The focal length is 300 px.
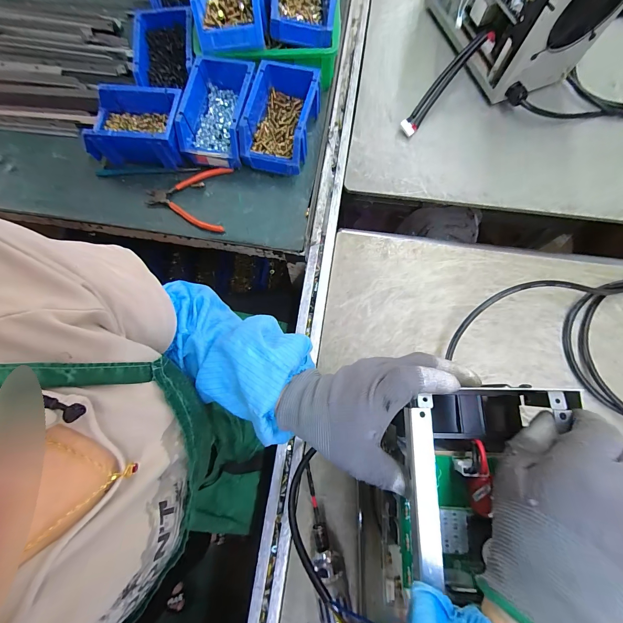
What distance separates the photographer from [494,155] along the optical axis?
0.533 metres

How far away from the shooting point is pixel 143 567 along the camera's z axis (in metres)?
0.204

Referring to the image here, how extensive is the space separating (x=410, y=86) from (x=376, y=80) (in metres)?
0.071

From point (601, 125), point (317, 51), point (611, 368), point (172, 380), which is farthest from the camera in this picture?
point (601, 125)

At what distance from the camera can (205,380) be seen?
0.289m

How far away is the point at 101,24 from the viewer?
57.3 centimetres

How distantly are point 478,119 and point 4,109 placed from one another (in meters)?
0.879

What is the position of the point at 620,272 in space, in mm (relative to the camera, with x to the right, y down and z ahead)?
(495, -63, 473)

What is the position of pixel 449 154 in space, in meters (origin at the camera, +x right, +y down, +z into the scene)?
(0.251, -0.285, 0.535)

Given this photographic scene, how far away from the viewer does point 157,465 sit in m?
0.224

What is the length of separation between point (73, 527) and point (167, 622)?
4.039ft

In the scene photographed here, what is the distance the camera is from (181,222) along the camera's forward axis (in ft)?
1.623

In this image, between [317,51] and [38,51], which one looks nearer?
[317,51]

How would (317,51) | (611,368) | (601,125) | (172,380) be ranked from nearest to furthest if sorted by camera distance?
1. (172,380)
2. (611,368)
3. (317,51)
4. (601,125)

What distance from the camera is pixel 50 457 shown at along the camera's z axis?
172 mm

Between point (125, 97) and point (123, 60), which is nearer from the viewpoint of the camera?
point (125, 97)

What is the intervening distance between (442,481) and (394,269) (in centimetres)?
32.5

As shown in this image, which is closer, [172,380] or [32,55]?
[172,380]

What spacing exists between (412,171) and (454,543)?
53.7 centimetres

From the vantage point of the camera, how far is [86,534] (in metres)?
0.176

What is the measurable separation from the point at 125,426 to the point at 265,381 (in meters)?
0.106

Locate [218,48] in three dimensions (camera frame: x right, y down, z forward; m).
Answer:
(-0.149, -0.424, 0.476)

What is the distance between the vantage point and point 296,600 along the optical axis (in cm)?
38.5
